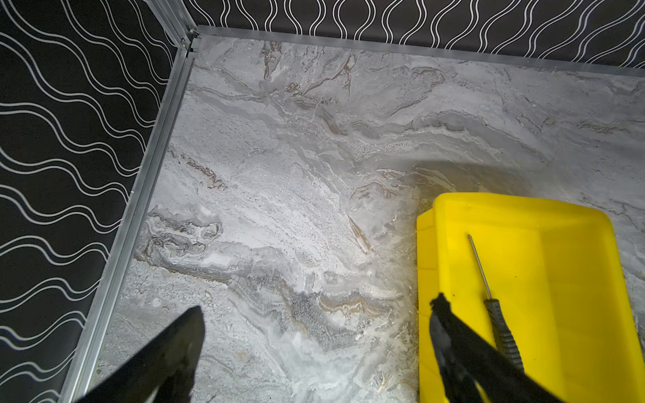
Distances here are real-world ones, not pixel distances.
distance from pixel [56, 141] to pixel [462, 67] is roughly 57.8 cm
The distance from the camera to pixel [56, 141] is 27.0 cm.
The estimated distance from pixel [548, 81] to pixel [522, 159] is 15.1 cm.
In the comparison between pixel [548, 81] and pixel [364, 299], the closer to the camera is pixel [364, 299].
